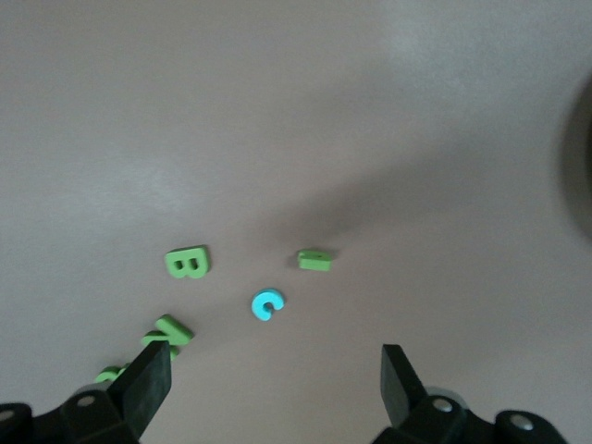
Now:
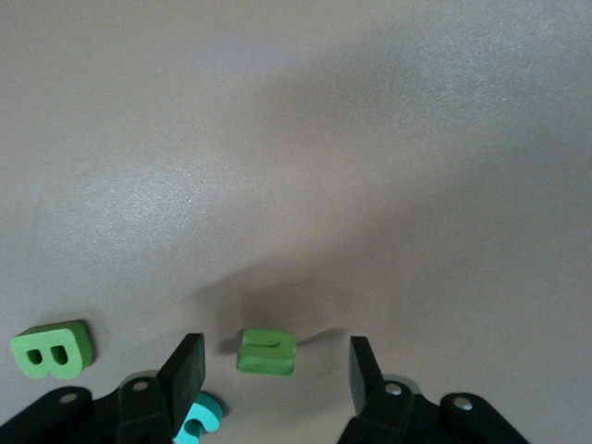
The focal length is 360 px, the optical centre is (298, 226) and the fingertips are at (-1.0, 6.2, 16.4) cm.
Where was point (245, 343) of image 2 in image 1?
[300, 256]
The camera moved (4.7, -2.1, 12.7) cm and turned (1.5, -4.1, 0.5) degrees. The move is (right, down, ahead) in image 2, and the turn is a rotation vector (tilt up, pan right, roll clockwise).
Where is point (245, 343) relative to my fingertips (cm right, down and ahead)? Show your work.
In image 1: (300, 256)
Lens distortion: small
Without the rotation = (300, 256) rotated by (-1.5, 4.1, -0.5) degrees = (326, 265)
Parallax in x = 326 − 245 = 81 px
Pixels from centre = 326 − 298 = 28 px
Depth = (focal length × move right − pixels from centre × move ahead) / parallax = (360 × 4.7 − 28 × 12.7) / 81 = (1692 − 355.6) / 81 = 1336.4 / 81 = 16.5 cm
Right of the camera = (x − centre x) × depth / focal length = (245 − 298) × 16.5 / 360 = -2.4 cm
Down from the camera = (y − centre y) × depth / focal length = (343 − 226) × 16.5 / 360 = 5.4 cm
From the fingertips = (right, down, depth) − fingertips = (-2.4, 5.4, 16.5) − (-1.0, 6.2, 16.4) = (-1.4, -0.8, 0.1) cm
Between the fingers? yes
